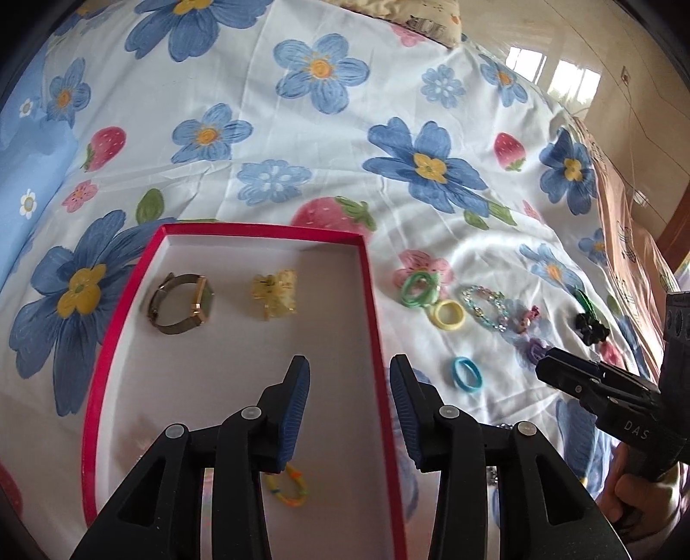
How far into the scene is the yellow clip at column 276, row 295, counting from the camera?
Approximately 20.3 cm.
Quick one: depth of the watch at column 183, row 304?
Estimated at 19.9 cm.
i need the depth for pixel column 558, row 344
Depth: 27.7 cm.
